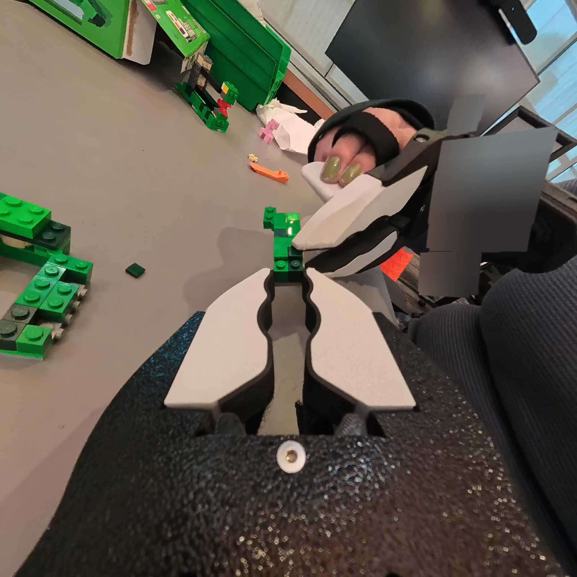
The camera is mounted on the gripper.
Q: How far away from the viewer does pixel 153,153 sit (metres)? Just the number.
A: 0.243
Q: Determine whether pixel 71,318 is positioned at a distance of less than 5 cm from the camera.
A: nope
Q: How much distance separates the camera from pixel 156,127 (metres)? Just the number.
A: 0.273
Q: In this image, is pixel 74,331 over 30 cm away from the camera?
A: nope
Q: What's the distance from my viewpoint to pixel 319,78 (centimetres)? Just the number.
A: 327.2
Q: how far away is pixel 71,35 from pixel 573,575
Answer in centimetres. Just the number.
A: 65.7
